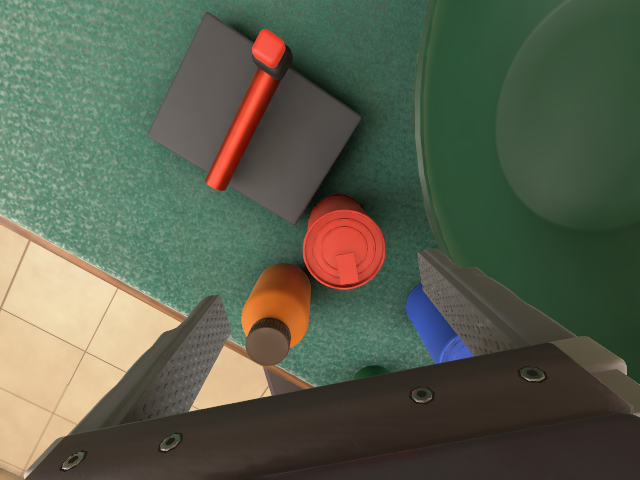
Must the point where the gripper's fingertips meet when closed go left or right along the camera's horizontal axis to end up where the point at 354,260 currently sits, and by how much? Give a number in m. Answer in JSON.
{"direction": "right", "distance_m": 0.025}

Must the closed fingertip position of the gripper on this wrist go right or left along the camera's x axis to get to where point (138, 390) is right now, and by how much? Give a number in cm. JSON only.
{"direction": "left", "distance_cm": 6.0}

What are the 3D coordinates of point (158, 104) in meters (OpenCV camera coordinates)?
(-0.158, -0.133, 0.322)

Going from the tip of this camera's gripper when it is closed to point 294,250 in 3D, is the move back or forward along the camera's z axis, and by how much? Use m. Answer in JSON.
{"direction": "forward", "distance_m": 0.173}

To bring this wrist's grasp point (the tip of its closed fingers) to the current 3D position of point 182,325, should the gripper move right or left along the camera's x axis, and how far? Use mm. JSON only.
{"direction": "left", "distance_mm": 63}

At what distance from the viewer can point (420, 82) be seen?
0.594ft

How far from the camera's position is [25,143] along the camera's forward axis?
331 millimetres

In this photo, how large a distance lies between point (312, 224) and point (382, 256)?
0.188ft

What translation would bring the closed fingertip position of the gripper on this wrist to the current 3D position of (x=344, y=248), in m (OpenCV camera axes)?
(0.018, -0.023, 0.063)

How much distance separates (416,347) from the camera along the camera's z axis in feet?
1.26

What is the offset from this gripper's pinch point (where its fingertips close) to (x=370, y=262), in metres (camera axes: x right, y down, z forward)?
(0.037, -0.012, 0.065)

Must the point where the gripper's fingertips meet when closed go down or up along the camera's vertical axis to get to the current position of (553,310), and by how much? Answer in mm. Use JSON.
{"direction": "down", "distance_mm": 33}

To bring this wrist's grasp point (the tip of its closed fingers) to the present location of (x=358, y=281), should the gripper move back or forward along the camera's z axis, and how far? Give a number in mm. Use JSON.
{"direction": "forward", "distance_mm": 67}

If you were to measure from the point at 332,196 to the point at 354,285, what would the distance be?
112 mm

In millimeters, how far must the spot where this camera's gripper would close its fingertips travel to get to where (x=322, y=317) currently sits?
201

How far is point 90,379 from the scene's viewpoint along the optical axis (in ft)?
4.03

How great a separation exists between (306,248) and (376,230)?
54 mm

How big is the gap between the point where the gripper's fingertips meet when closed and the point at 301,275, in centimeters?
15.9

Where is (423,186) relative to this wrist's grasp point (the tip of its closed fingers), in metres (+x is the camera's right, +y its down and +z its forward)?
(0.061, -0.061, 0.012)

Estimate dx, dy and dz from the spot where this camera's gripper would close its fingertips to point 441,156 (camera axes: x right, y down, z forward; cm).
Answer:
(9.4, -9.5, 7.3)
